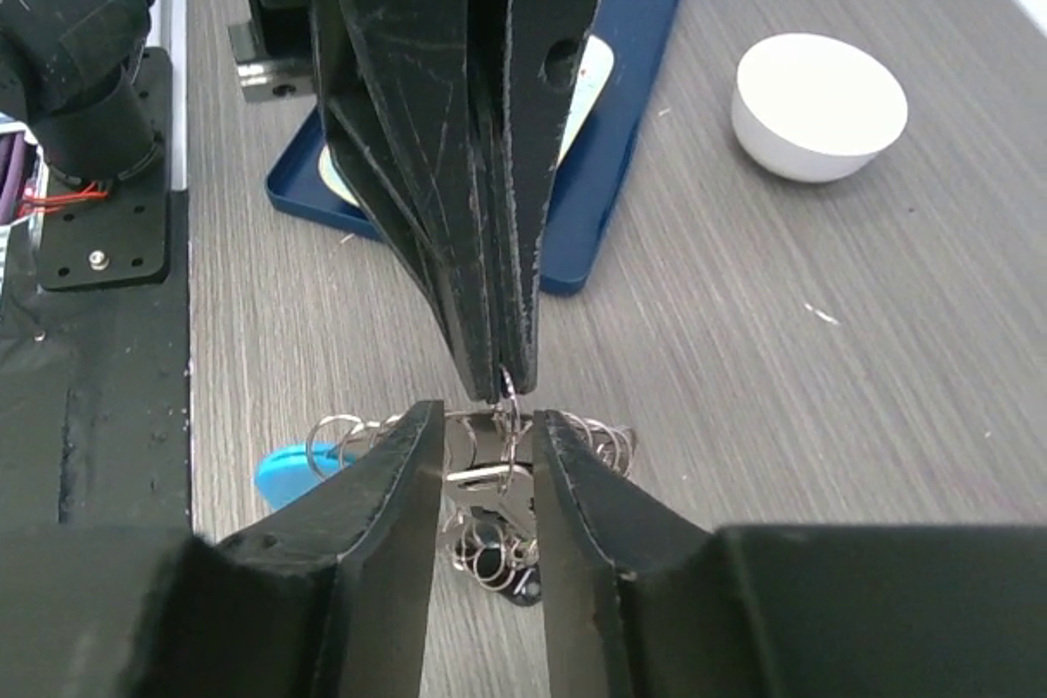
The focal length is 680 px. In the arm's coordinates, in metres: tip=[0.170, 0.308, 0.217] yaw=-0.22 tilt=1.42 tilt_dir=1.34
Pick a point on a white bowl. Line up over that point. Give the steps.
White bowl: at (818, 106)
Where the gripper would land: (456, 598)
Gap right in the picture ≈ 0.239 m
Gap up in the picture ≈ 0.323 m
Picture right, in the arm's axes = (cos(yaw), sin(yaw)) = (cos(-0.22), sin(-0.22)) = (0.976, -0.218)
Picture up, in the arm's axes = (-sin(yaw), cos(yaw)) = (0.218, 0.976)
Move = gap right · picture right + gap up · picture up = 0.239 · (0.976, -0.218) + 0.323 · (0.218, 0.976) = (0.304, 0.263) m
Target = tip + move = (0.170, 0.308) + (0.304, 0.263) = (0.474, 0.571) m
Distance to move = √(0.304² + 0.263²) = 0.402 m
Lined up already (within 0.02 m)? 0.402 ≥ 0.02, so no
